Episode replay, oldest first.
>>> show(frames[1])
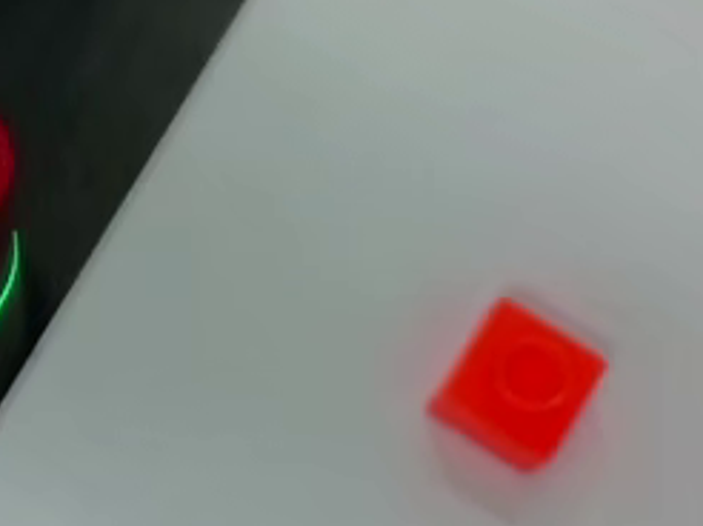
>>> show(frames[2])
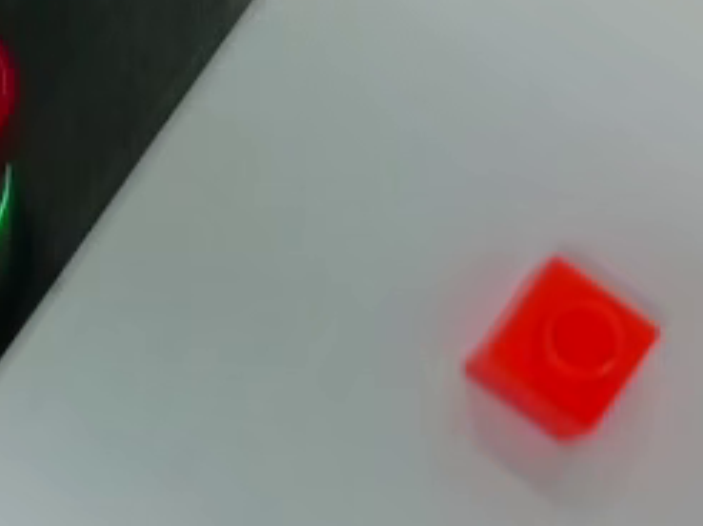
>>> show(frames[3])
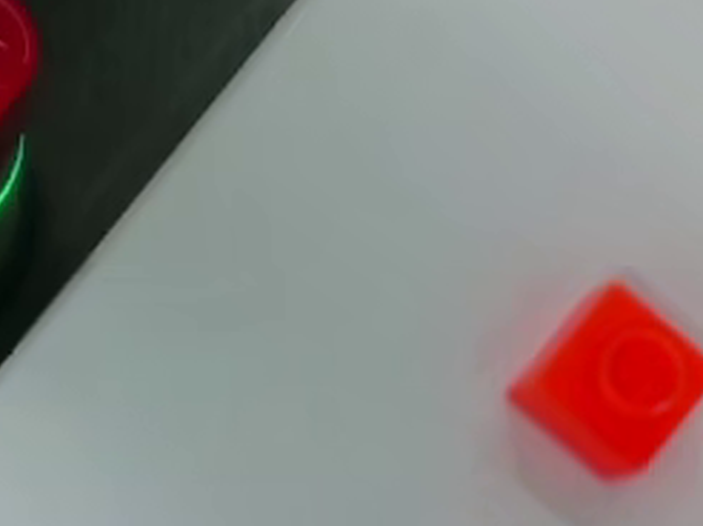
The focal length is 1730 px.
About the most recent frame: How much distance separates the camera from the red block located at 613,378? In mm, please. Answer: Approx. 188mm.
